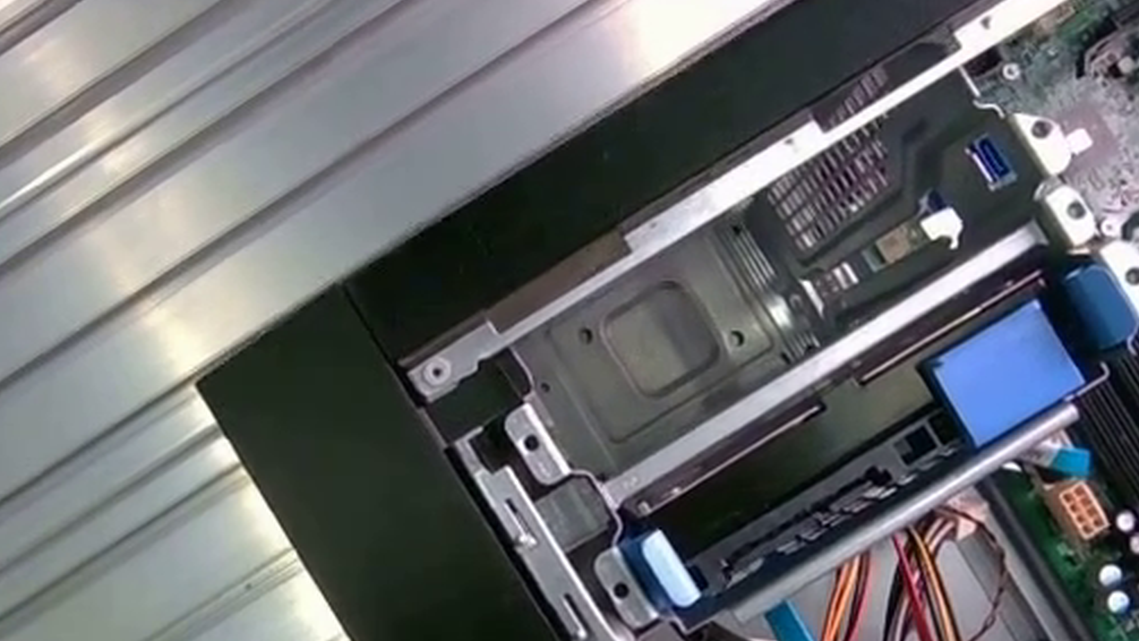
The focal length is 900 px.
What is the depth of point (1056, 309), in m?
0.19
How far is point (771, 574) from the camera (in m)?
0.20
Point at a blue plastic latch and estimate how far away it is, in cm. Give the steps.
Location: (1002, 374)
Opposite edges: (948, 409), (1060, 341)
Apparent size = √((1060 - 948)² + (409 - 341)²) = 131 px
Physical size ≈ 2.7 cm
Distance from the camera = focal length × physical size / apparent size = 900 × 2.7 / 131 = 18.5 cm
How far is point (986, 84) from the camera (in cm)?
32.4
